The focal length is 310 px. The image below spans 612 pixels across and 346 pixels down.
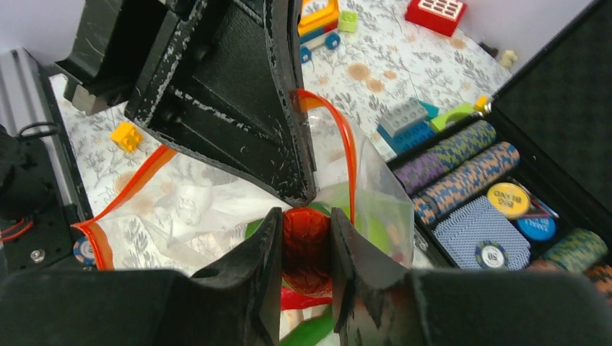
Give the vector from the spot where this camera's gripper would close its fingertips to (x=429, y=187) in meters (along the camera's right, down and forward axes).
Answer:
(0.159, -0.005, 0.259)

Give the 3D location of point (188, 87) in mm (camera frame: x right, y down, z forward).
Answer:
(-47, -34, 120)

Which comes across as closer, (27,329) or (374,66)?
(27,329)

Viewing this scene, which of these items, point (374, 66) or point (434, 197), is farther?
point (374, 66)

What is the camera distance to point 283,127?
129 millimetres

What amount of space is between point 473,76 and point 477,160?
8.39 inches

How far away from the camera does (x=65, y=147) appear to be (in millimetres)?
453

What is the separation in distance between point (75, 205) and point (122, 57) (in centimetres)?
40.4

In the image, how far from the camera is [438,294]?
1.28 inches

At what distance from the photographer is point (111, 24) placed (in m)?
0.093

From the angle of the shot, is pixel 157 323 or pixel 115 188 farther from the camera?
pixel 115 188

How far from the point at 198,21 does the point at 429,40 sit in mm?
590

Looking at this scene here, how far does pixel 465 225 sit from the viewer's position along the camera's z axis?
39.3 centimetres

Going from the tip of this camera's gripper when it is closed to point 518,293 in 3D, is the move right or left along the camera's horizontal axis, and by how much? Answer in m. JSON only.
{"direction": "right", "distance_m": 0.022}

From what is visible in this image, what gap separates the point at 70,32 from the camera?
559 mm

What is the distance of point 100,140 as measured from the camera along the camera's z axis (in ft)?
1.521

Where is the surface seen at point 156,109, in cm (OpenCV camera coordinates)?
(-5.8, -2.5, 11.8)

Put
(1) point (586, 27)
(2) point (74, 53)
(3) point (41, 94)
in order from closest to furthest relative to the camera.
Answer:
(2) point (74, 53) < (1) point (586, 27) < (3) point (41, 94)

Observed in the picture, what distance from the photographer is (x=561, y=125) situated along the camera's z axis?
412mm

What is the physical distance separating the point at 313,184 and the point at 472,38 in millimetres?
619

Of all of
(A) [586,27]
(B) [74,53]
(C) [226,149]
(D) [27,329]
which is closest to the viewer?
(D) [27,329]

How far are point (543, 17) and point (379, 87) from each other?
27.3 centimetres

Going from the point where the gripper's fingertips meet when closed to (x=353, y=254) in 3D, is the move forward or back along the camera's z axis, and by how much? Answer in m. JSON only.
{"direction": "back", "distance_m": 0.061}

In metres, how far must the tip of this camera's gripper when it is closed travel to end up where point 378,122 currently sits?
0.377

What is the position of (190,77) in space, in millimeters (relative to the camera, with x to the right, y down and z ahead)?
(-46, -38, 120)

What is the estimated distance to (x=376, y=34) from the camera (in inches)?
23.05

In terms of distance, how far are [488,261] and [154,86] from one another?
400 mm
